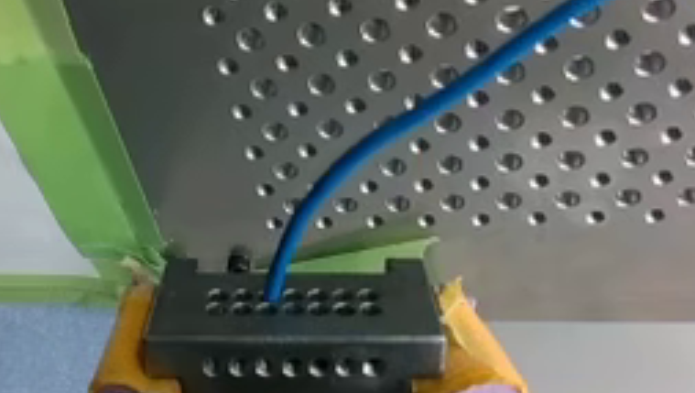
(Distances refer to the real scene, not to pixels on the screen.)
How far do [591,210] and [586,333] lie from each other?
0.280 feet

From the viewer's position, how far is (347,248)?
0.345 meters

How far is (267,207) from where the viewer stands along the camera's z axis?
12.96 inches

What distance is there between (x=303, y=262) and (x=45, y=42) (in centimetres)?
14.1

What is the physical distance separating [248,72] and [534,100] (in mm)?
95

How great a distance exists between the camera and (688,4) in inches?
9.71

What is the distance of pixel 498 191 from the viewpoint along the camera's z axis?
1.020 ft

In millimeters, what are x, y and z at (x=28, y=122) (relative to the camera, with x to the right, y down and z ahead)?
(-120, -28, 305)

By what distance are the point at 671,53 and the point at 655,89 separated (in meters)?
0.014

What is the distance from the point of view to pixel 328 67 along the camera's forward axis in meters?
0.273

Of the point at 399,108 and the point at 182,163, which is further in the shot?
the point at 182,163

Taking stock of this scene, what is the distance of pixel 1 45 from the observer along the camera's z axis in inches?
10.93

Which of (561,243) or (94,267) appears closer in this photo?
(561,243)

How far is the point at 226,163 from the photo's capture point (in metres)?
0.312

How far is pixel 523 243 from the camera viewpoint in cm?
33.2

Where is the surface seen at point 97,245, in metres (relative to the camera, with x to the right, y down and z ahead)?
(-0.111, 0.022, 0.359)

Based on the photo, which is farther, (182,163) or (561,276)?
(561,276)
